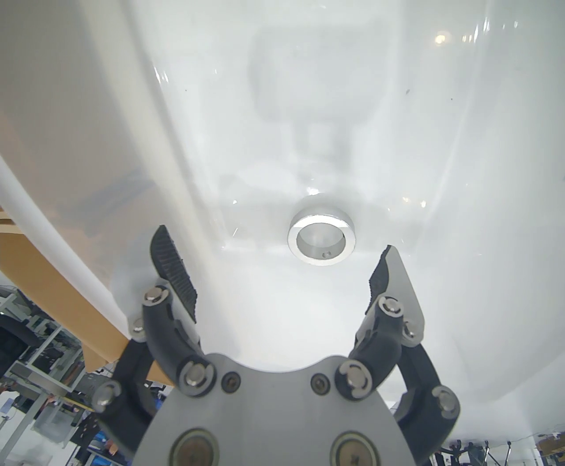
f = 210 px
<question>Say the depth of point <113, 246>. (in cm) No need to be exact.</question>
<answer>Roughly 13 cm</answer>
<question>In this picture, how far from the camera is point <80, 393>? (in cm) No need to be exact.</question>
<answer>Roughly 287 cm</answer>
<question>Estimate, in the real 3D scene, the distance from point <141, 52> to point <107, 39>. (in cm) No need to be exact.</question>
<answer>Roughly 2 cm</answer>
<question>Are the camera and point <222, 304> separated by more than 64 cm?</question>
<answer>No</answer>
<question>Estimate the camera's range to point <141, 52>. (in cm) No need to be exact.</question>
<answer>Roughly 11 cm</answer>
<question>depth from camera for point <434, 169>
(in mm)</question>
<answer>Roughly 125 mm</answer>
